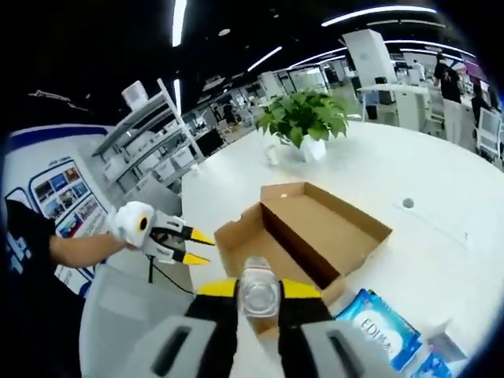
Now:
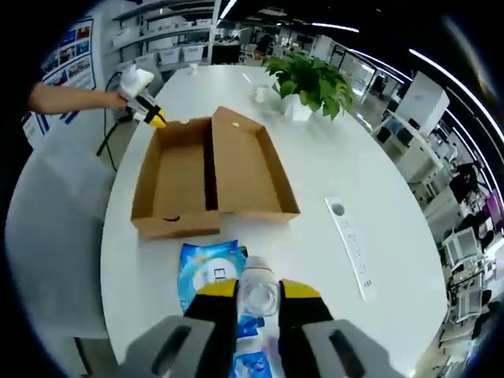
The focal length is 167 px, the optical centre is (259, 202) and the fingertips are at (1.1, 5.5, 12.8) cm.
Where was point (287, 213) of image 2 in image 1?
[385, 238]
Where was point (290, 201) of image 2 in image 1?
[378, 227]
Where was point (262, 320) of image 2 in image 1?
[418, 332]
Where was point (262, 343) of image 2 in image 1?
[429, 347]
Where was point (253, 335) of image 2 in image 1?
[420, 346]
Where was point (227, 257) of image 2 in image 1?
[365, 308]
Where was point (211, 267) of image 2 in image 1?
[359, 324]
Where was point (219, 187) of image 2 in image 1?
[324, 256]
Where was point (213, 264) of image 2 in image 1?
[360, 321]
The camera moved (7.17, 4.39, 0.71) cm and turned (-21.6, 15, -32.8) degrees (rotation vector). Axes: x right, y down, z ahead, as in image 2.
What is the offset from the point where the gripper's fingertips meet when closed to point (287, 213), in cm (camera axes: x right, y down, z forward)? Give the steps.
Same point in image 1: (385, 238)
Lens distortion: too large to triangulate
Depth by eye: about 30.0 cm
Right of the camera = (x - centre x) * depth / focal length = (287 - 259) * 30.0 / 167 = 5.0 cm
Down from the camera = (y - centre y) * depth / focal length = (213 - 202) * 30.0 / 167 = 2.0 cm
Offset = (right, down, depth) - fingertips = (5.0, 2.0, 30.0) - (1.1, 5.5, 12.8) = (3.9, -3.5, 17.2) cm
If I closed now, would that point be between the fingertips? no
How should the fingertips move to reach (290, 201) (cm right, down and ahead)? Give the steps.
Same point in image 1: (378, 227)
Lens distortion: too large to triangulate
Depth by eye: about 34.4 cm
Right of the camera = (x - centre x) * depth / focal length = (290 - 259) * 34.4 / 167 = 6.4 cm
Down from the camera = (y - centre y) * depth / focal length = (201 - 202) * 34.4 / 167 = -0.2 cm
Offset = (right, down, depth) - fingertips = (6.4, -0.2, 34.4) - (1.1, 5.5, 12.8) = (5.3, -5.7, 21.6) cm
If I closed now, would that point be between the fingertips? no
